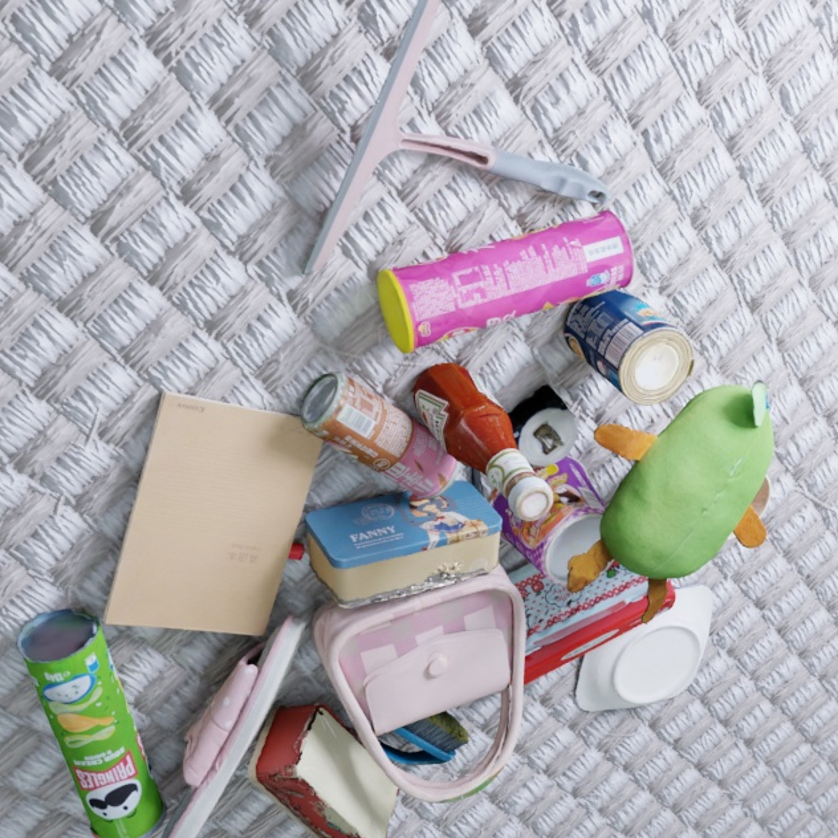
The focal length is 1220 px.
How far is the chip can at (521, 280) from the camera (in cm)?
102.9
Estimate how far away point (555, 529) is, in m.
1.121
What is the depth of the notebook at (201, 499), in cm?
105.2
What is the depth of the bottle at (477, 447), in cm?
101.7
